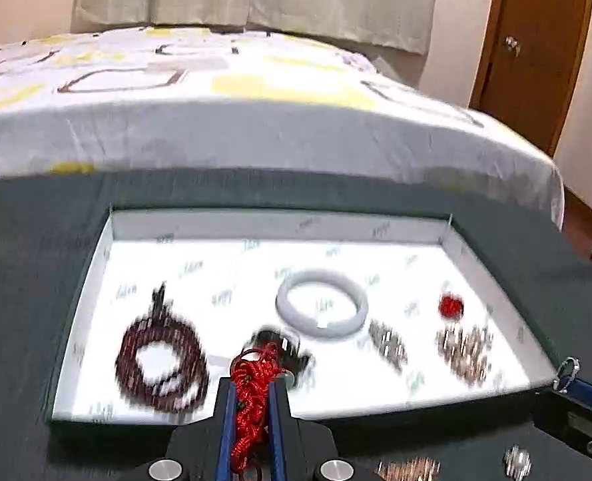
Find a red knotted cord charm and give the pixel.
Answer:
[248, 420]

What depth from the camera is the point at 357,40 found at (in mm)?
1769

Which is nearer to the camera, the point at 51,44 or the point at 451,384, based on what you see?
the point at 451,384

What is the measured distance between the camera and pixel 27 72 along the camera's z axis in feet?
2.51

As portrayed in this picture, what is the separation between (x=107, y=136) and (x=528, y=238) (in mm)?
592

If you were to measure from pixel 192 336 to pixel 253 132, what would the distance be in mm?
361

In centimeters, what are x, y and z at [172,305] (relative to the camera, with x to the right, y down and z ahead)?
(-8.9, 4.6, 28.3)

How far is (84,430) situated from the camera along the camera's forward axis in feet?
0.53

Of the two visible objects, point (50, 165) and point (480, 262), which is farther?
point (50, 165)

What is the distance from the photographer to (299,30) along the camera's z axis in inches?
67.32

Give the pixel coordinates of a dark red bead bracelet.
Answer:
(158, 360)

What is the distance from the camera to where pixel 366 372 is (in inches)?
10.23

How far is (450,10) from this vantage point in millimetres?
1805

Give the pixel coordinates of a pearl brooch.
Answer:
(517,462)

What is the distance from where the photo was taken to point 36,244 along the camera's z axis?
0.32m

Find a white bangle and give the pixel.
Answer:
(320, 302)

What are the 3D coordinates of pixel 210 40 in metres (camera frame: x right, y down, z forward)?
(-0.282, -0.717, 1.319)

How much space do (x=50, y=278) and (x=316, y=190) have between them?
33.4cm

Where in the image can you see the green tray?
(82,319)

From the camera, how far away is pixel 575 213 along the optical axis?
2.27 m

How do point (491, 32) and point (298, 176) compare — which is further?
point (491, 32)

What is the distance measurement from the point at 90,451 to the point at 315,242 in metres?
0.26
